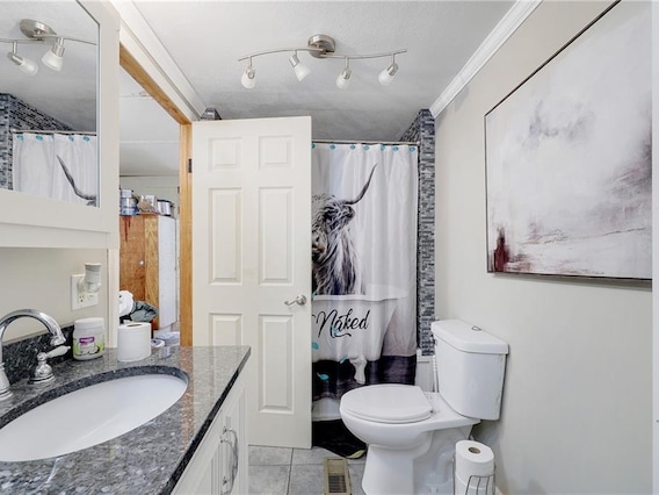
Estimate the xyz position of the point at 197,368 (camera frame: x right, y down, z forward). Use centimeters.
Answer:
(-38, 35, 89)

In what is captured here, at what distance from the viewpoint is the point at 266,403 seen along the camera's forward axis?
1.88 metres

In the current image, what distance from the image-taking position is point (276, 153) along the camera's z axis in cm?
187

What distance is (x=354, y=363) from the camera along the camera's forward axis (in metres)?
2.08

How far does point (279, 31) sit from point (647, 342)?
5.48 ft

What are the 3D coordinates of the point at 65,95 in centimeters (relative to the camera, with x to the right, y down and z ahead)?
(-68, -39, 78)

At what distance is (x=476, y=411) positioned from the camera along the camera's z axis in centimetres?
138

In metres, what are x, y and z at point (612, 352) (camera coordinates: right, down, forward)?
(0.81, 0.30, 0.90)

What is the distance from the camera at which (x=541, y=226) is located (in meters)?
1.12

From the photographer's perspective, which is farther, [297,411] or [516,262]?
[297,411]

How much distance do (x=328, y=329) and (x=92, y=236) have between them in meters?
1.54

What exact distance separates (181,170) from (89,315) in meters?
1.13

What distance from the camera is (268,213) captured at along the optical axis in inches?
73.9

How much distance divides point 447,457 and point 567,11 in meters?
1.84

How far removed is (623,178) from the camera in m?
0.83

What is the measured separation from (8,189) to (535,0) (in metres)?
1.68

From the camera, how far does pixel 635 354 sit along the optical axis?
2.73ft

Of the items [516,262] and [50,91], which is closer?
[50,91]

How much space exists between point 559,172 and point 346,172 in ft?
4.27

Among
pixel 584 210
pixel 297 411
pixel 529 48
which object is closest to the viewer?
pixel 584 210

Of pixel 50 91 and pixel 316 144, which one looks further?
pixel 316 144

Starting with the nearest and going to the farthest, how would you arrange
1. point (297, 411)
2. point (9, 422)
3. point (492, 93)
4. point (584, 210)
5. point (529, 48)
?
point (9, 422), point (584, 210), point (529, 48), point (492, 93), point (297, 411)

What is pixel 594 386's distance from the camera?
95cm
